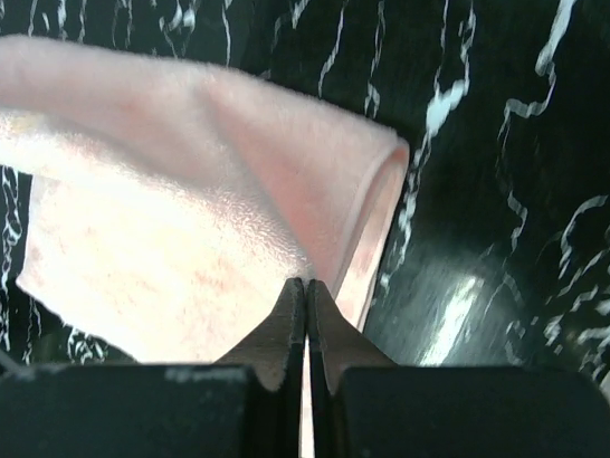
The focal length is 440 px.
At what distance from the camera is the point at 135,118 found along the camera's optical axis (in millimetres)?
236

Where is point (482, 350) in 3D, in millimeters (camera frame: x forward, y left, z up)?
(232, -95, -65)

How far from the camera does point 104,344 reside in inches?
14.88

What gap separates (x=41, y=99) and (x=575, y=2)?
0.947 feet

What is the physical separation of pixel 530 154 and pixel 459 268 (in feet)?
0.22

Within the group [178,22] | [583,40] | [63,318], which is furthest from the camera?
[63,318]

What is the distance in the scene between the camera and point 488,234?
222 mm

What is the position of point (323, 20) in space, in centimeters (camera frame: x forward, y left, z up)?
(24.4, -1.0, 11.6)

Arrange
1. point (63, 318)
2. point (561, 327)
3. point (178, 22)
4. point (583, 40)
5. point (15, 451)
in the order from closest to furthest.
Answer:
point (15, 451), point (583, 40), point (561, 327), point (178, 22), point (63, 318)

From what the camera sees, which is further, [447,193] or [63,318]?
[63,318]

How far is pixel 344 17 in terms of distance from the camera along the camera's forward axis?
9.39 inches

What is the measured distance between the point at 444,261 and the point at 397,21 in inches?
5.06

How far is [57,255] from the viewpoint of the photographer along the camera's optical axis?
371 mm

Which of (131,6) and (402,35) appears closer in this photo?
(402,35)

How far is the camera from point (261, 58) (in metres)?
0.27

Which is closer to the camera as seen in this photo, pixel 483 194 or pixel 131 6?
pixel 483 194

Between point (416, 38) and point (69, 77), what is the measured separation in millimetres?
202

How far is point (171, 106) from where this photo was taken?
0.23 metres

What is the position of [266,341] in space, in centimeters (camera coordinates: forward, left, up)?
(9.2, 0.8, -2.4)

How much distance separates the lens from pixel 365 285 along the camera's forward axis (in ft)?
0.82

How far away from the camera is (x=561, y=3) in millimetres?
193

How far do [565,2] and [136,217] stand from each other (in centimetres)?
28.8

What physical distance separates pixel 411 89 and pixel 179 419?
0.736 ft
